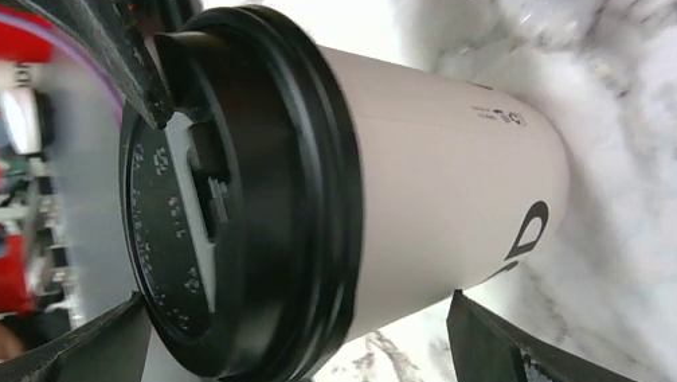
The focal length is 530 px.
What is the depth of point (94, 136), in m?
0.592
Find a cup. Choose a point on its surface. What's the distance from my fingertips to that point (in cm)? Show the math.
Where the fingertips would meet: at (297, 313), depth ~ 14.9 cm
Cup: at (320, 193), depth ~ 9.6 cm
Ahead = object depth - fingertip depth = 9.6 - 14.9 = -5.3 cm
Right of the fingertips ~ 0.6 cm
Down from the fingertips ~ -2.9 cm
Straight-line distance = sqrt(ahead**2 + right**2 + down**2) = sqrt((-5.3)**2 + 0.6**2 + (-2.9)**2) = 6.1 cm
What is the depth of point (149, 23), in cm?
41.0
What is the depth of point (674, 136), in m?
0.143
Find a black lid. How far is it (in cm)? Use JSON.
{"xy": [245, 248], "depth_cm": 9.3}
